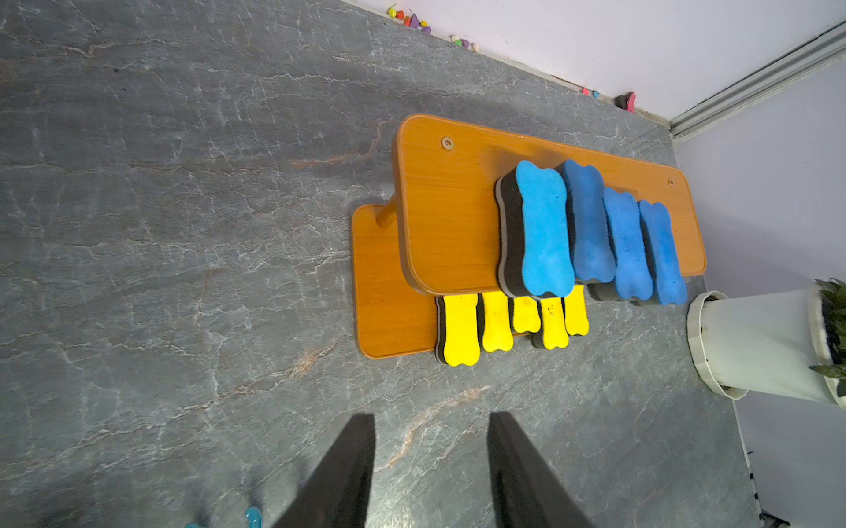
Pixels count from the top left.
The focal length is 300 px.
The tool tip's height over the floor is 18.2 cm.
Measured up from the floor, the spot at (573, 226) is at 16.3 cm.
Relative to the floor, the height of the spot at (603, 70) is 1.7 cm.
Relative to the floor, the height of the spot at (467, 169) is 14.3 cm.
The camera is 27.7 cm above the floor.
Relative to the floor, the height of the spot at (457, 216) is 14.3 cm.
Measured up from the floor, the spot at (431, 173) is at 14.3 cm.
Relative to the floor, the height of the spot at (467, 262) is 14.3 cm.
